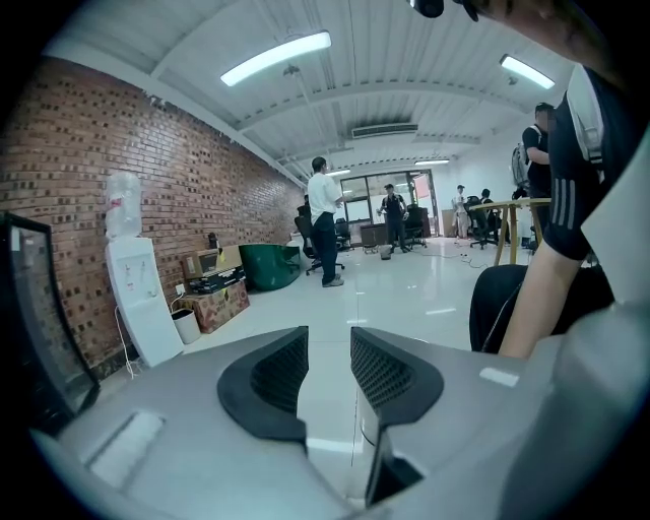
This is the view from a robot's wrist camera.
Q1. How far into the scene is pixel x=323, y=209, counting from the camera (centimetres)?
A1. approx. 174 cm

Q2. Could you estimate how much farther pixel x=371, y=230 is from the camera than pixel x=283, y=164 (centimetres)?
A2. approx. 67 cm

Q3. Need the farther of pixel x=416, y=143 and pixel x=464, y=224 from the camera.
A3. pixel x=464, y=224

Q4. quick q: pixel x=364, y=299 under 100 cm from the cam?
A4. no

Q5. For this image, determine the depth of pixel x=412, y=228. Report lengths in centimetres.
A5. approx. 351 cm

Q6. Estimate the real-world distance between pixel x=371, y=230 and pixel x=364, y=299. Report lengths in centimetres.
A6. approx. 301 cm

